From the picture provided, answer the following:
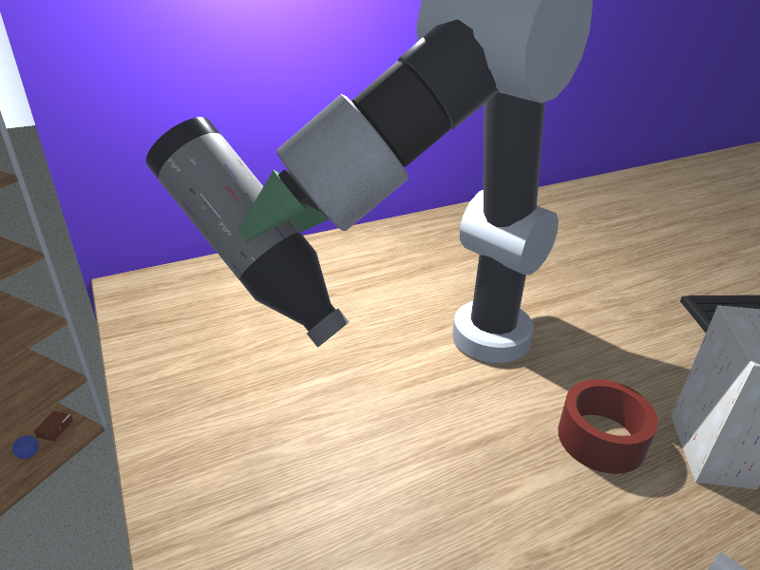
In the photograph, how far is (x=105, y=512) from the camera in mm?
1597

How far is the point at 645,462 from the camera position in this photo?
65.9 centimetres

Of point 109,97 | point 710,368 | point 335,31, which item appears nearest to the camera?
point 710,368

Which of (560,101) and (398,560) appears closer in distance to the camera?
(398,560)

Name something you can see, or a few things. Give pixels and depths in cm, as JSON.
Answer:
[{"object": "bottle", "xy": [220, 216], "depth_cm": 41.0}]

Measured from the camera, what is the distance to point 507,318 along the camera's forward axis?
77.6cm

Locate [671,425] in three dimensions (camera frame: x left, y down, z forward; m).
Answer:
(-0.349, 0.168, 0.706)

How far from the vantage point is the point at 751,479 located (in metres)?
0.62

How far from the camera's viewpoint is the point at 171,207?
93.5 cm

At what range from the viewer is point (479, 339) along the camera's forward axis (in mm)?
778

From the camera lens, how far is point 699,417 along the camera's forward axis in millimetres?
641

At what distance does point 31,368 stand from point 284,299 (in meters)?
1.66

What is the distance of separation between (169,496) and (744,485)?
608mm

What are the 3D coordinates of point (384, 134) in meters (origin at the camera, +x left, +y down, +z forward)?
(-0.003, -0.102, 0.398)

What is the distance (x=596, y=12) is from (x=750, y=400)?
2.691ft

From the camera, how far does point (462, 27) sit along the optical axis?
391mm

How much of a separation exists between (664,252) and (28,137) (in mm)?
4145

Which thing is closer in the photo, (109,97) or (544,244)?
(544,244)
